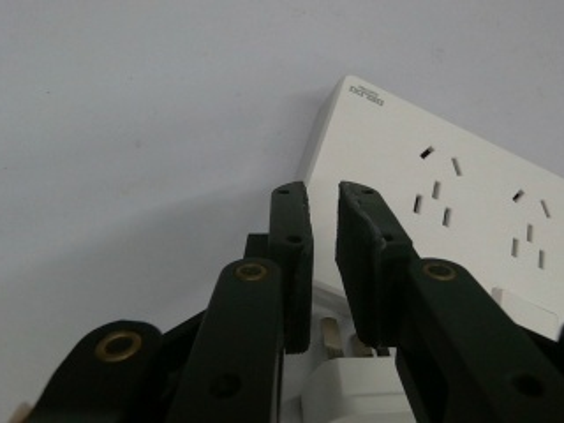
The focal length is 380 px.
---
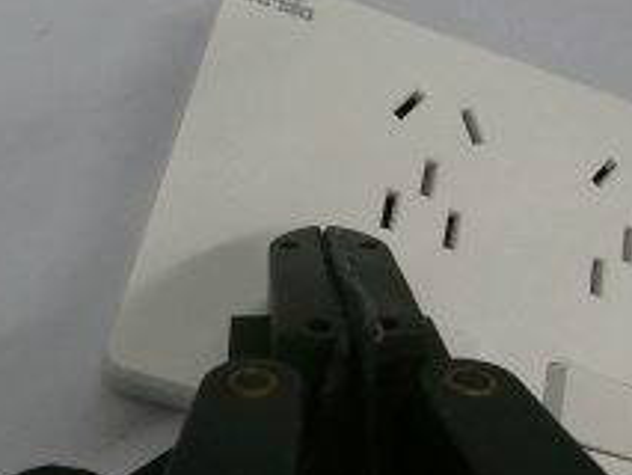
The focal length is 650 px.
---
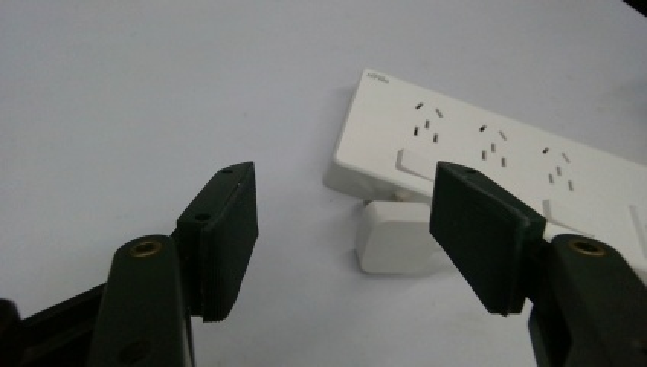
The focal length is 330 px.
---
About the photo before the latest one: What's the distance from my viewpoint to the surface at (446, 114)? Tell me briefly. Roughly 0.134 metres from the viewpoint.
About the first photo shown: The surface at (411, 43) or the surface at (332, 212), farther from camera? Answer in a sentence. That would be the surface at (411, 43).
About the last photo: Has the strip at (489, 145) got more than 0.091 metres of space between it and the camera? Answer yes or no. yes
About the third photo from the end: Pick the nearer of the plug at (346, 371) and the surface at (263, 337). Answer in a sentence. I'd say the surface at (263, 337).
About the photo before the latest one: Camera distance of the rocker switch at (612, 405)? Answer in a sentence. The camera is 0.120 metres from the rocker switch at (612, 405).
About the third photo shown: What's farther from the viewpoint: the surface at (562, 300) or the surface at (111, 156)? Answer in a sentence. The surface at (111, 156) is more distant.
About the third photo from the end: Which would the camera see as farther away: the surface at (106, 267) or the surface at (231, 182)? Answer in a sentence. That's the surface at (231, 182).
